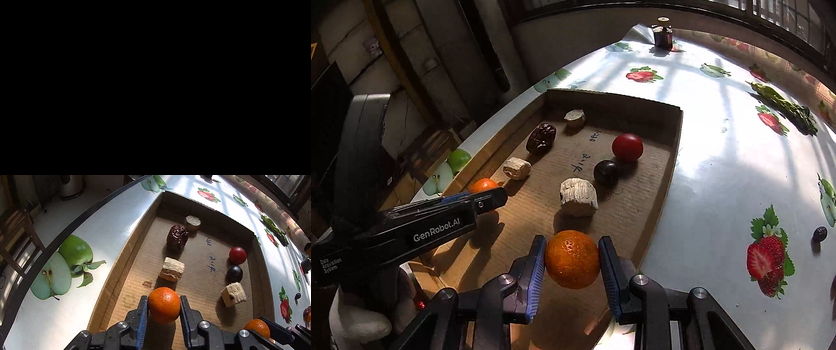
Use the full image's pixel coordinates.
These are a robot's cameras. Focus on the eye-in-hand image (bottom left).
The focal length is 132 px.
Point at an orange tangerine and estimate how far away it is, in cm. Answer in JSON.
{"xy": [164, 305], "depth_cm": 9.9}
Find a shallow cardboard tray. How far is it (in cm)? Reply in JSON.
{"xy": [130, 253], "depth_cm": 14.2}
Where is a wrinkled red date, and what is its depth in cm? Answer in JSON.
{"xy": [177, 238], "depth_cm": 16.1}
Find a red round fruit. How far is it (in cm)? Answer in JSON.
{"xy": [237, 254], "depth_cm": 18.0}
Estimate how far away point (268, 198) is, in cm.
45.1
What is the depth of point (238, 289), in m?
0.135
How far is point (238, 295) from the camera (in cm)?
13.1
